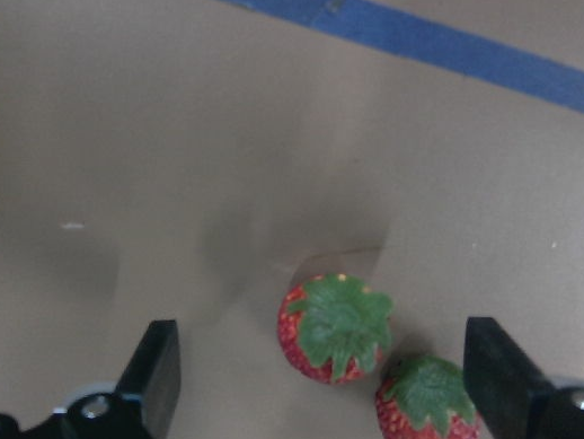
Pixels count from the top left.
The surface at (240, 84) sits 131 millimeters from the camera.
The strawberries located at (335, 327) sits 138 millimeters from the camera.
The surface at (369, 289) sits 149 millimeters from the camera.
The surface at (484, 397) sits 132 millimeters from the camera.
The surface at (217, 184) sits 142 millimeters from the camera.
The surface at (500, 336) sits 133 millimeters from the camera.
